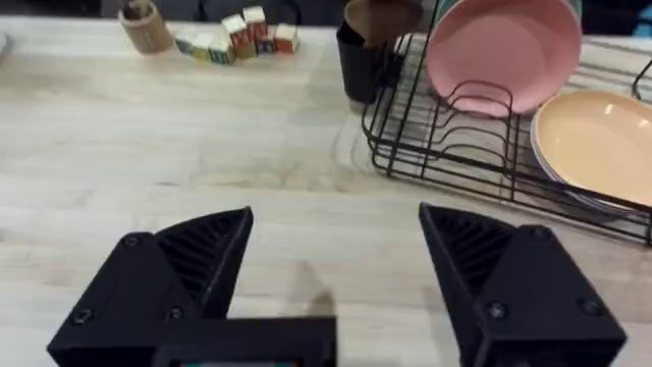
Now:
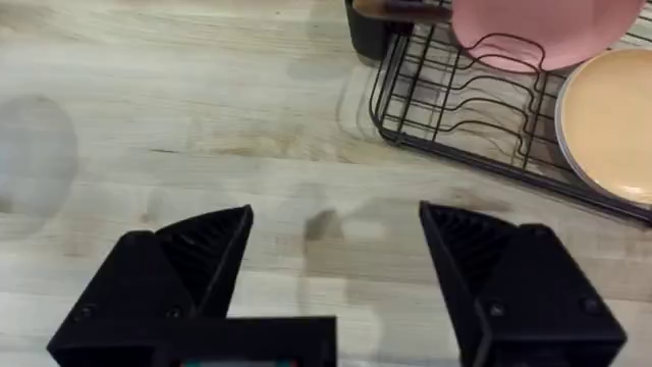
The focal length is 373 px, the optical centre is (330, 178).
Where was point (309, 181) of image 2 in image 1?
[306, 209]
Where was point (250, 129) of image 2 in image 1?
[251, 165]
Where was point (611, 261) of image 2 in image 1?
[620, 282]
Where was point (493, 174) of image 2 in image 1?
[484, 201]
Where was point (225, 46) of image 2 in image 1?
[235, 102]
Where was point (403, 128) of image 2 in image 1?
[395, 163]
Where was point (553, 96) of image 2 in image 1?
[526, 131]
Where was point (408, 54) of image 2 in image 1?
[395, 102]
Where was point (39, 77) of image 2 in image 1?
[64, 126]
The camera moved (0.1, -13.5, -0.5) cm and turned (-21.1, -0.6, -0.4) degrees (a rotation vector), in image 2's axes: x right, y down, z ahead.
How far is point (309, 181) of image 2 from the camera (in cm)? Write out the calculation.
Same point in image 1: (306, 209)
Lens distortion: small
Corrected for the turn = (306, 209) rotated by (21.1, 0.6, 0.4) degrees = (309, 68)
Parallax in y = 68 - 181 = -113 px
Pixels from centre = 68 - 178 = -110 px
Depth = (focal length * move down - pixels from centre * move ahead) / parallax = (373 * (-13.5) - (-110) * (-0.5)) / (-113) = (-5035.5 - 55) / (-113) = -5090.5 / (-113) = 45.0 cm
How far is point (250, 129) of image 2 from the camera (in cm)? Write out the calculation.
Same point in image 1: (251, 165)
Lens distortion: small
Corrected for the turn = (251, 165) rotated by (21.1, 0.6, 0.4) degrees = (249, 19)
Parallax in y = 19 - 129 = -110 px
Pixels from centre = 19 - 178 = -159 px
Depth = (focal length * move down - pixels from centre * move ahead) / parallax = (373 * (-13.5) - (-159) * (-0.5)) / (-110) = (-5035.5 - 79.5) / (-110) = -5115 / (-110) = 46.5 cm
